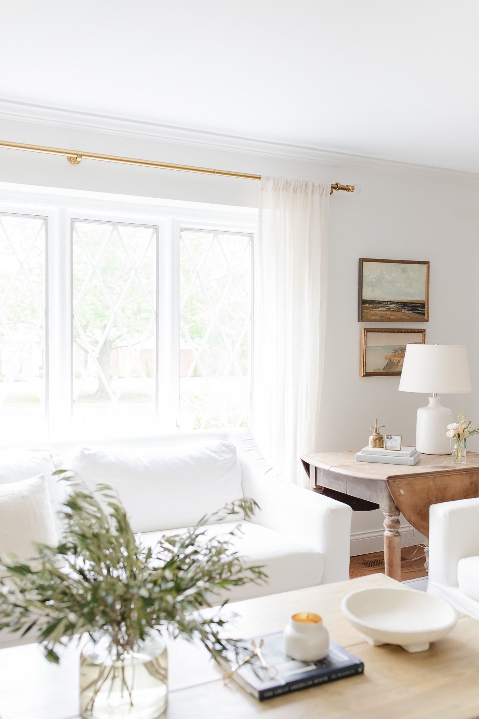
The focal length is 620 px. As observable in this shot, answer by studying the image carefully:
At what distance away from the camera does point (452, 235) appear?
4.14 metres

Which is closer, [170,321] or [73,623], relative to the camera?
[73,623]

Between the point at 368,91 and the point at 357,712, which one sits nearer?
the point at 357,712

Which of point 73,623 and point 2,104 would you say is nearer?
point 73,623

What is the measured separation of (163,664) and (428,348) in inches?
94.0

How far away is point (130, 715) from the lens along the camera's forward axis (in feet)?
4.01

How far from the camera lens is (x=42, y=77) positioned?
2.60 m

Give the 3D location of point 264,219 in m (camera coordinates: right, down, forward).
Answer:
(0.14, -0.79, 3.49)

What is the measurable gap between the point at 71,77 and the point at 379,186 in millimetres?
2036

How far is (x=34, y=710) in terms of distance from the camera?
4.33ft

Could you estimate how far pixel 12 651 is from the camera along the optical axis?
1.60 metres

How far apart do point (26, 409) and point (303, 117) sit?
2.07 metres

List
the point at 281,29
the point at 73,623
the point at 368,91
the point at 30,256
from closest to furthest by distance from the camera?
the point at 73,623, the point at 281,29, the point at 368,91, the point at 30,256

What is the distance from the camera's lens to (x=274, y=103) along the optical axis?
9.51ft

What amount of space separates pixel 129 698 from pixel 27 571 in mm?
355

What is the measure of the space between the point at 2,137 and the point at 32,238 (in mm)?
535

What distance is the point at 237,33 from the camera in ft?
7.32

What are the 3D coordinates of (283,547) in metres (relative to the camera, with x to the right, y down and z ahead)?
(0.18, 0.77, 2.53)

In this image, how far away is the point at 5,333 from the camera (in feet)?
10.5

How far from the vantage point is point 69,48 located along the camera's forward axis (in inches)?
92.4

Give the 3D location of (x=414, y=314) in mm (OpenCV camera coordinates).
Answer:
(1120, -290, 3967)

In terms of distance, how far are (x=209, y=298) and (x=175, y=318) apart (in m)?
0.26

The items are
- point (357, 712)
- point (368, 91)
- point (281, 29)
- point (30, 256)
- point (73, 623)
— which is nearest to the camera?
point (73, 623)
